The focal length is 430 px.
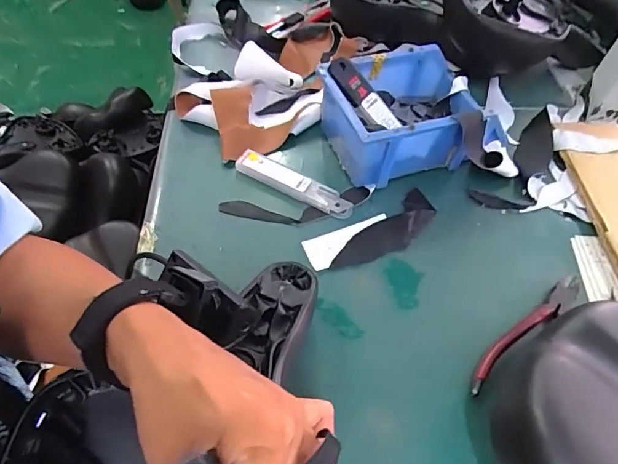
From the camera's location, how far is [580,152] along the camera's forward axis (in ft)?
1.57

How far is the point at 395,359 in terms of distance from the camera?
1.141 feet

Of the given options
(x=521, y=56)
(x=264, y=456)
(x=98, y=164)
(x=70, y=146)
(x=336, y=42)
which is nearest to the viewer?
(x=264, y=456)

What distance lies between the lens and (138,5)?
6.284 ft

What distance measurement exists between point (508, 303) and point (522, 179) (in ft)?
0.50

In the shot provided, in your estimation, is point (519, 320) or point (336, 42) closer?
point (519, 320)

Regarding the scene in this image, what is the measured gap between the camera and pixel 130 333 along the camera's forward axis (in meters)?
0.21

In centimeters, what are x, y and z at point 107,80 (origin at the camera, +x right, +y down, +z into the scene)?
(-82.4, -62.1, 177.7)

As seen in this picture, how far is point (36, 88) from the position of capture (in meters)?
1.57

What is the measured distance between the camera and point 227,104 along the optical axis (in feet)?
1.56

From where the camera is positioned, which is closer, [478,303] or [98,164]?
[478,303]

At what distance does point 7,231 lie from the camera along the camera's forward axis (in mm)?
277

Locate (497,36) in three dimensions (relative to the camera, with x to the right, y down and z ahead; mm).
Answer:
(208, -216, 480)

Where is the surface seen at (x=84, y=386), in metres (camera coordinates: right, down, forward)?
(-0.138, 0.095, 0.267)

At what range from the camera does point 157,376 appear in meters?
0.20

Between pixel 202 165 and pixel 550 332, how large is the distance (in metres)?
0.35

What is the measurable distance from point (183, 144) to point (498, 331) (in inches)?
14.32

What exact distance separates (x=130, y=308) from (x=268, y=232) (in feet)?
0.64

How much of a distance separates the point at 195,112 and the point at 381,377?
0.33m

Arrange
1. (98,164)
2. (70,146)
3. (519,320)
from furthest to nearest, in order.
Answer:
(70,146) → (98,164) → (519,320)

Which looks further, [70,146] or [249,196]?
[70,146]

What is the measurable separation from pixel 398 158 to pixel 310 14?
1.045 feet

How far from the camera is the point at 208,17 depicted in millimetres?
609
